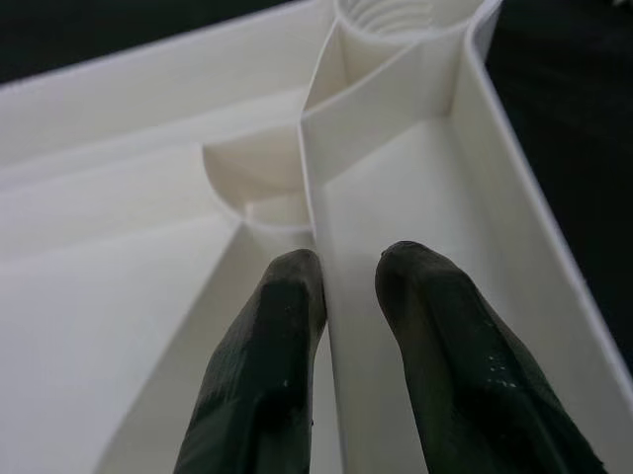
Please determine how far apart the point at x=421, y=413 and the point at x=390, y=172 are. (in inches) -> roughly 3.4 in
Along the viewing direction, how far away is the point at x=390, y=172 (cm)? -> roughly 13.9 cm
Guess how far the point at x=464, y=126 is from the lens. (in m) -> roughly 0.130 m
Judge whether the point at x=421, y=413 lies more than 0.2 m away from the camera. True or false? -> false
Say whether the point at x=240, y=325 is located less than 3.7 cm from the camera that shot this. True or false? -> false
